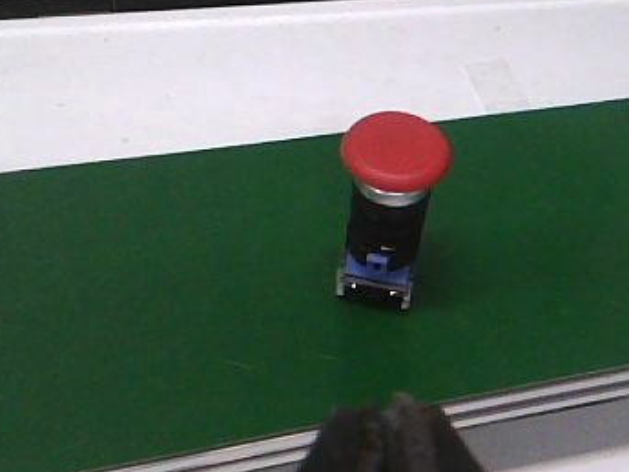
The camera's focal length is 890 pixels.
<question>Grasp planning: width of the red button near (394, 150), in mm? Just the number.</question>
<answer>37</answer>
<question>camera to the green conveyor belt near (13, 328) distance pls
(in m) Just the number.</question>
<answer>0.337</answer>
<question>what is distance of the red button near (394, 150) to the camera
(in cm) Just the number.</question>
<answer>29.9</answer>
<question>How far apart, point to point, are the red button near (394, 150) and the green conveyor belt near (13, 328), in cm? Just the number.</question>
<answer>16.0</answer>
